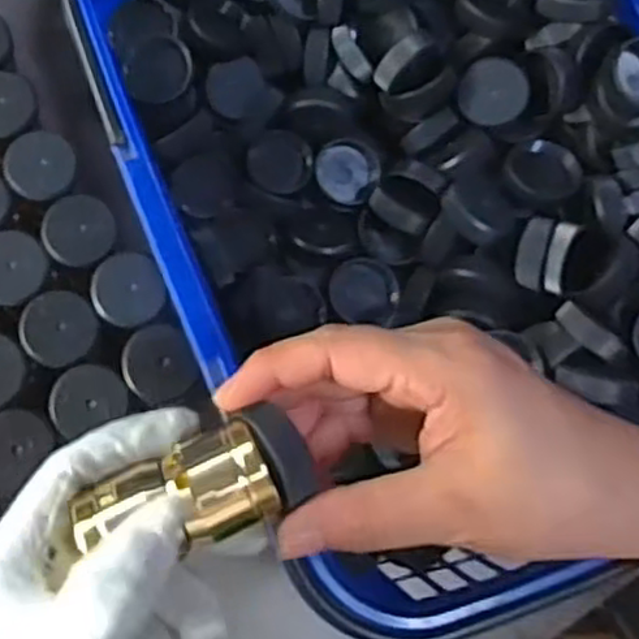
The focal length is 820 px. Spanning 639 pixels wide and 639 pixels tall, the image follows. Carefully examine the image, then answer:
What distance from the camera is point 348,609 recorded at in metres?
0.34

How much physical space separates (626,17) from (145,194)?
0.823 ft

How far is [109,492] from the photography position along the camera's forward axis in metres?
0.26

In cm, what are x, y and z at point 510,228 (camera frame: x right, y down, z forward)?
(8.8, -4.6, 41.1)

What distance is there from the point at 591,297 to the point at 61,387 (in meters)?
0.24

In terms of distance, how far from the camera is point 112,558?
9.13 inches

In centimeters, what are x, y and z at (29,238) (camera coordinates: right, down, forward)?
(-13.2, -3.6, 35.3)

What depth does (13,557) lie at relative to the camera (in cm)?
25.2

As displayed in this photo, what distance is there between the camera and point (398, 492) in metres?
0.27

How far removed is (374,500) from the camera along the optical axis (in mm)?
268

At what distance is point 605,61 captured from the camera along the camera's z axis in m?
0.39

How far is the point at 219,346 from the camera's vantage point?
341mm

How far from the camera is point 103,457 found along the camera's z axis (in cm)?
26.9

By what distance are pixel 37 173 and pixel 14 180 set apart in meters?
0.01

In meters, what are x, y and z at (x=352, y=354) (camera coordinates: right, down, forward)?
(0.008, 0.009, 0.266)

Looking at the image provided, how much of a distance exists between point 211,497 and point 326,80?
0.24 meters
